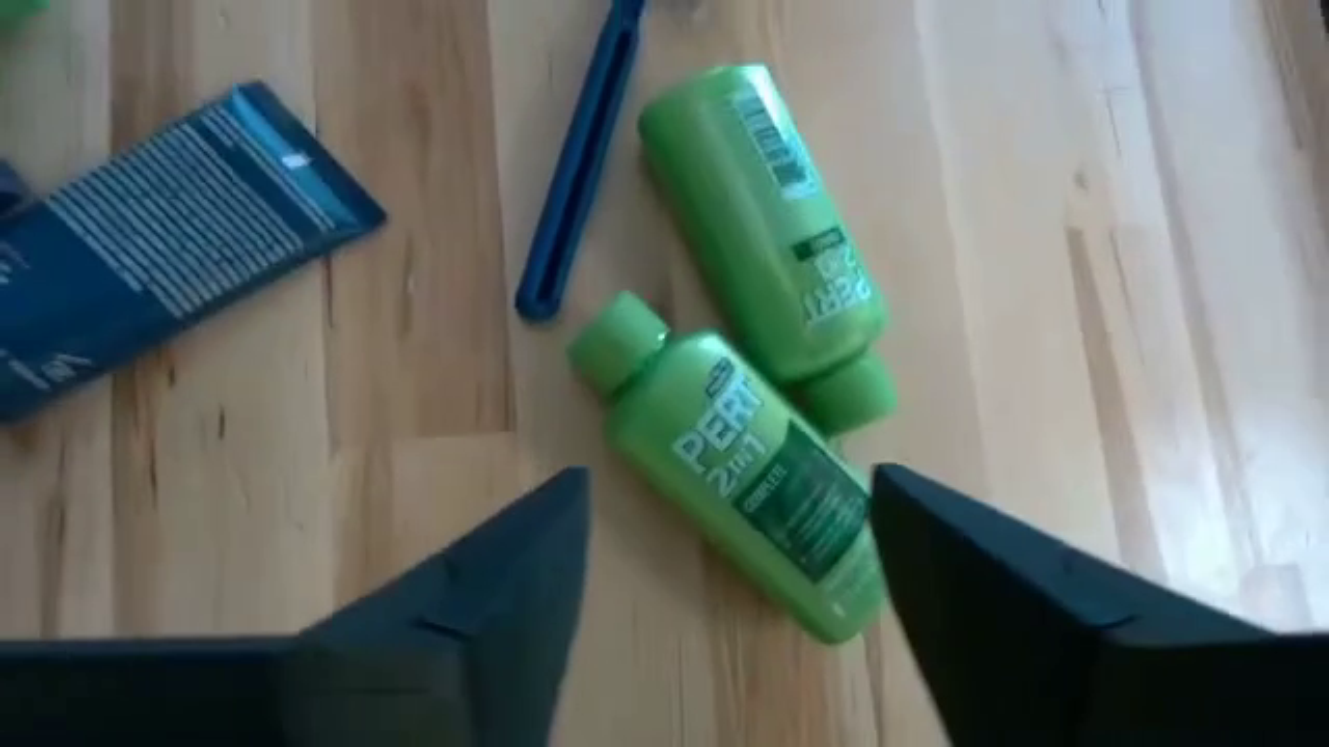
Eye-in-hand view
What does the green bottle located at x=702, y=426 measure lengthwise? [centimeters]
9.3

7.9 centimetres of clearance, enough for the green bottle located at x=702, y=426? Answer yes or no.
Yes.

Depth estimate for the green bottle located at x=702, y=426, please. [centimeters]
15.1

